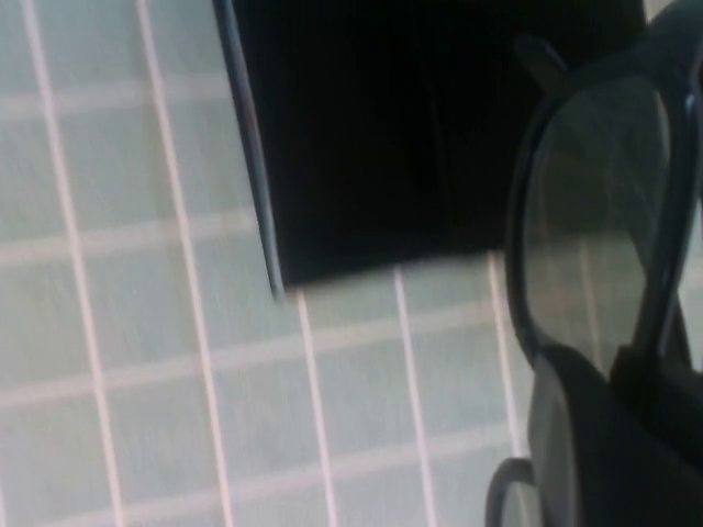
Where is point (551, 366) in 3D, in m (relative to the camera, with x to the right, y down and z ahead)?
(0.037, 0.017, 0.116)

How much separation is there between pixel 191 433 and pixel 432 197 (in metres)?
0.127

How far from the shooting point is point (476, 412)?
0.271 m

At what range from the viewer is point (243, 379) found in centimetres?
25.2

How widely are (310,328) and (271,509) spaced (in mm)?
71

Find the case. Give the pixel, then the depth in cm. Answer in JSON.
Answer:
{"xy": [419, 121], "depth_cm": 25.1}

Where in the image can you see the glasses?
(600, 236)

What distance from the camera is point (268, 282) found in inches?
9.96

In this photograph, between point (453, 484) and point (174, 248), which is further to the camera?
point (453, 484)

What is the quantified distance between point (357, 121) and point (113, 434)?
5.74 inches

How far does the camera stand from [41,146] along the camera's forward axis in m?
0.236

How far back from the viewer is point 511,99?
0.260 metres

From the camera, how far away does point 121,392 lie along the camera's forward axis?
244 millimetres

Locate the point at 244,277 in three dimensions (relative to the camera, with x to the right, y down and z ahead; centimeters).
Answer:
(-3.7, 0.2, 25.1)

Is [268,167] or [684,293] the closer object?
[268,167]

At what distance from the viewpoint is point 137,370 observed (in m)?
0.245

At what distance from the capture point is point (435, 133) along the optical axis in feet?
0.829

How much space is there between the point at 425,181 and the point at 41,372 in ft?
0.514

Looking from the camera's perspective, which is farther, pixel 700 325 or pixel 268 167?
pixel 700 325
